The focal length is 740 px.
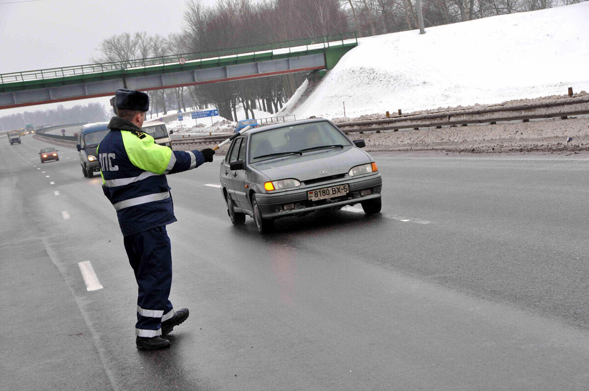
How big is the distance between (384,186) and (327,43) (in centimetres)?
5873

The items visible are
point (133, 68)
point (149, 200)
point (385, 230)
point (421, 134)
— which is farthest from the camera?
point (133, 68)

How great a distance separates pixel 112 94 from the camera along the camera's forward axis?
66.7m

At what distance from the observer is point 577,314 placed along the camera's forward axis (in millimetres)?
4953

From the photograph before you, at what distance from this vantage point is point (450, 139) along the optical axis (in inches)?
926

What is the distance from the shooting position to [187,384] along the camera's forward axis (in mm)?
4598

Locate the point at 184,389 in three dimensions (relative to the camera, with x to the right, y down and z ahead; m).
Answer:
(-0.67, 1.18, 4.52)

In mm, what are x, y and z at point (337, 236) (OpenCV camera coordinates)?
(546, 518, 9406)

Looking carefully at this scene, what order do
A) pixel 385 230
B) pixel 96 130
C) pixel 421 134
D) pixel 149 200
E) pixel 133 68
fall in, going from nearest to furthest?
pixel 149 200
pixel 385 230
pixel 421 134
pixel 96 130
pixel 133 68

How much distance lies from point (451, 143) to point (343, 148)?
12.8 meters

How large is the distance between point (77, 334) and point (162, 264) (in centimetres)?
125

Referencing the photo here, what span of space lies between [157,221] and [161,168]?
1.34 ft

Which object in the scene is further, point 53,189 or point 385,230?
point 53,189

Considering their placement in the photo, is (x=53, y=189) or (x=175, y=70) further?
(x=175, y=70)

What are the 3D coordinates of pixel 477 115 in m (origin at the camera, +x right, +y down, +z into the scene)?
(6.31, -2.78, 25.53)

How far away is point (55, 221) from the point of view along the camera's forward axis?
54.0 ft

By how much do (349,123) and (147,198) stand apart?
27371mm

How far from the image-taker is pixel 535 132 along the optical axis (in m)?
19.8

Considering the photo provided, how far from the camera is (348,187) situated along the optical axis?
1001cm

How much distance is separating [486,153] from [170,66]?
169 ft

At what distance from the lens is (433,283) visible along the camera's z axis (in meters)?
6.35

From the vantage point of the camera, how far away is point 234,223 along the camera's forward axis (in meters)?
11.9

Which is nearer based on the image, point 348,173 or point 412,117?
point 348,173
